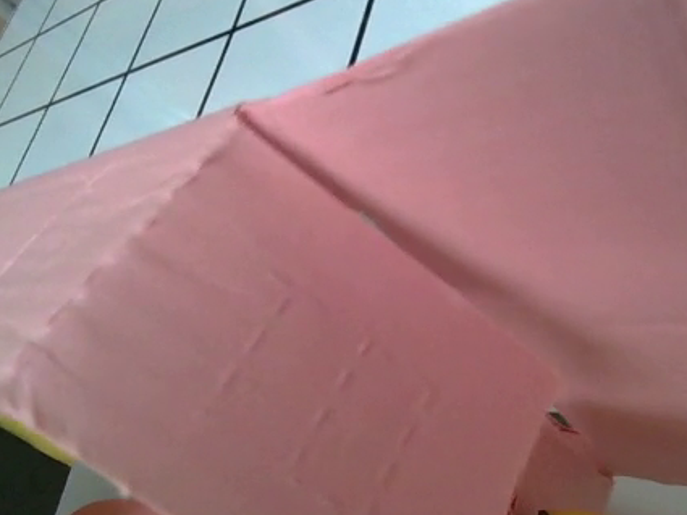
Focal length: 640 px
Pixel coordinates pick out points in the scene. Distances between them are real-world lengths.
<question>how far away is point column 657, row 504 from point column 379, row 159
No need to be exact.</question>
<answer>4 inches</answer>
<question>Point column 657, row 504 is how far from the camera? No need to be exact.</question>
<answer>5 inches</answer>
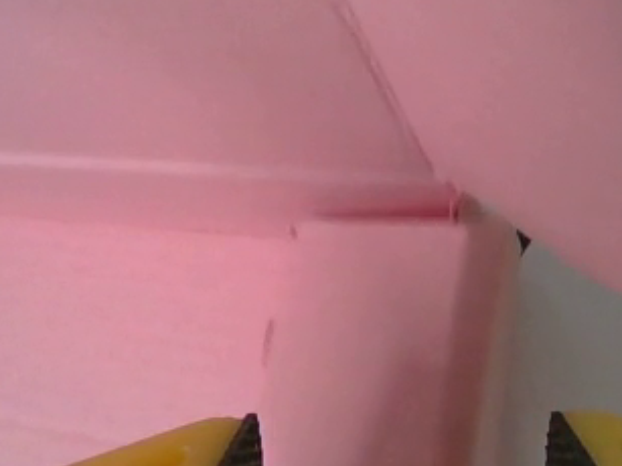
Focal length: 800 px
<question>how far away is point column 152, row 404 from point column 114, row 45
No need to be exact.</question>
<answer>4 inches</answer>
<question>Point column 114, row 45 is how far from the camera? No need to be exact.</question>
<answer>4 inches</answer>
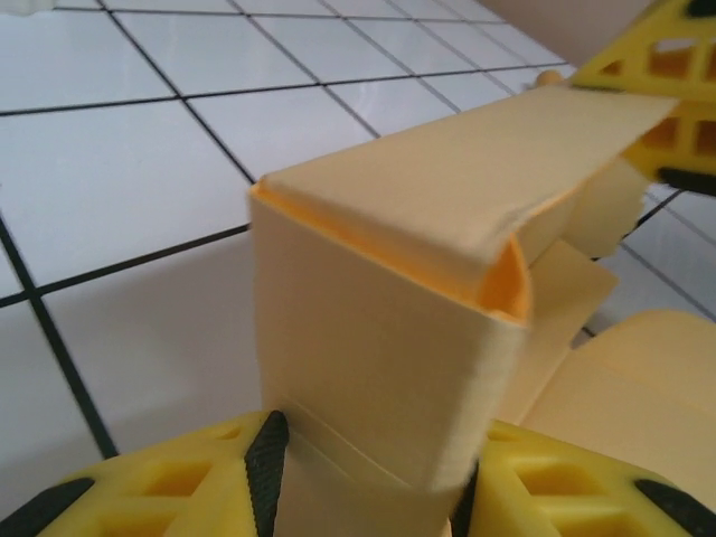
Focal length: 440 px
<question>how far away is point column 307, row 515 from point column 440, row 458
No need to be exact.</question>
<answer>2 inches</answer>
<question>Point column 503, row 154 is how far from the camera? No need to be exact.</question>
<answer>3 inches</answer>
